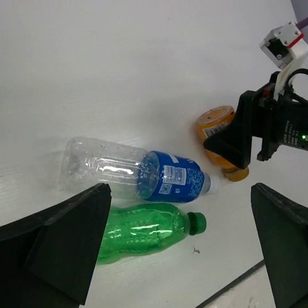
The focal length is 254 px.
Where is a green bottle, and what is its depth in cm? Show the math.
Pixel: (147, 230)
Edge pixels: (142, 204), (154, 252)
Size in the image = √((154 − 142)² + (252 − 204)²) = 49 px
Physical size ≈ 5.7 cm
Distance from the camera = focal length × physical size / size in the image = 254 × 5.7 / 49 = 29.5 cm
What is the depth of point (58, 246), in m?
0.091
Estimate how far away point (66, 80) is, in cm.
31.6
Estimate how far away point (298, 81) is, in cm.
63.9
